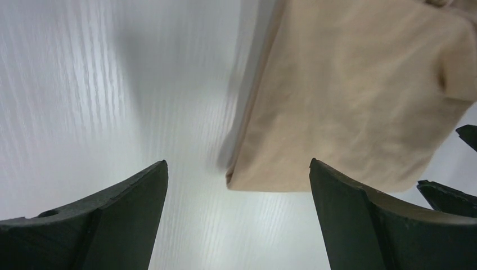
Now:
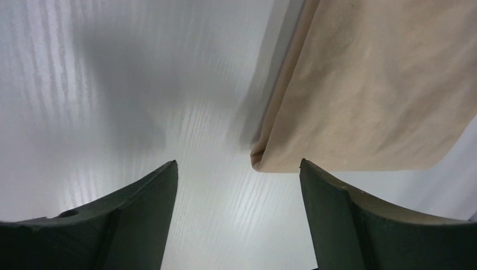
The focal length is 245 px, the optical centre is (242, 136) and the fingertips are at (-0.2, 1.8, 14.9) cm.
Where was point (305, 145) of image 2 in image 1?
[266, 171]
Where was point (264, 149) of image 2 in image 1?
[233, 172]
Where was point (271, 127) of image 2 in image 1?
[238, 155]
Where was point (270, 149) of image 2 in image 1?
[236, 172]
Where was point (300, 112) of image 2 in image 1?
[257, 145]
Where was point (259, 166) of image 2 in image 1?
[229, 185]
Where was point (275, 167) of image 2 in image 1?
[242, 186]
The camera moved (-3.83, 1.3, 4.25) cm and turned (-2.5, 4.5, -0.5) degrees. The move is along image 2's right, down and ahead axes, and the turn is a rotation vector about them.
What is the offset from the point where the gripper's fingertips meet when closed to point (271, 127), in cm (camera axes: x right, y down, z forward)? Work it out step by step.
Same point in image 1: (238, 155)
Lens distortion: small
Without the rotation = (238, 155) rotated by (2.5, -4.5, 0.5) degrees = (219, 144)
Disparity in x = 219 - 271 = -52 px
Pixels from centre = 219 - 242 = -23 px
Depth = (focal length · move right - pixels from centre · move ahead) / disparity = (245 · (-3.83) - (-23) · 4.25) / (-52) = (-938.35 - (-97.75)) / (-52) = -840.6 / (-52) = 16.2 cm
Right of the camera = (x - centre x) · depth / focal length = (271 - 242) · 16.2 / 245 = 1.9 cm
Down from the camera = (y - centre y) · depth / focal length = (127 - 136) · 16.2 / 245 = -0.6 cm
Offset = (right, down, depth) - fingertips = (1.9, -0.6, 16.2) - (-0.2, 1.8, 14.9) = (2.1, -2.4, 1.3) cm
Would closing now pinch that exact spot? no
